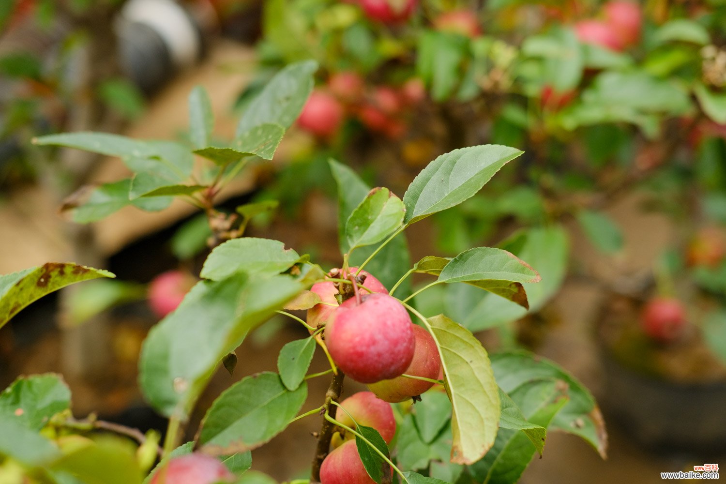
Tell me if the red apple at pixel (x=371, y=338) would slide into a 20 millimetres opening without touching the sides. True or false?
false
From the camera, how far is the red apple at pixel (x=371, y=338) (millimetres)?
333 millimetres
